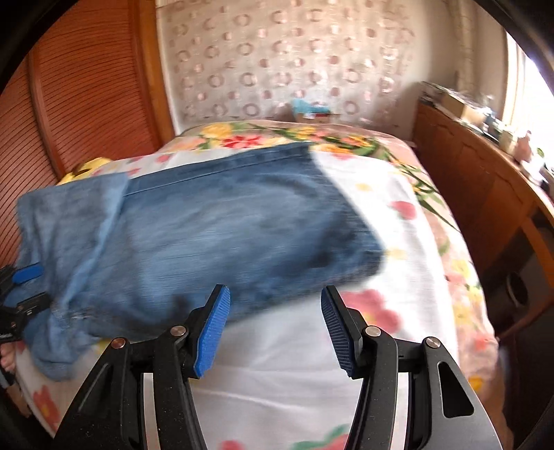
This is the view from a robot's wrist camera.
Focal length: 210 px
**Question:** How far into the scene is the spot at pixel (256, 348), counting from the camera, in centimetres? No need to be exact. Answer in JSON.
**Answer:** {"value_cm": 19}

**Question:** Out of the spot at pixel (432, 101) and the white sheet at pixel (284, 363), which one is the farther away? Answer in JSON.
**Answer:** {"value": "spot at pixel (432, 101)"}

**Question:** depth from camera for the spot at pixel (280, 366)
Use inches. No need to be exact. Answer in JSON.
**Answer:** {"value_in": 7}

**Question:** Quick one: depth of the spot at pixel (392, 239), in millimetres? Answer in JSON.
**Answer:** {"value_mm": 266}

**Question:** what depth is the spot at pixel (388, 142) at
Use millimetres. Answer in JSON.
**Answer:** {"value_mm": 1133}

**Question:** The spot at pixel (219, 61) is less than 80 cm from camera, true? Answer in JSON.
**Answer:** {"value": false}

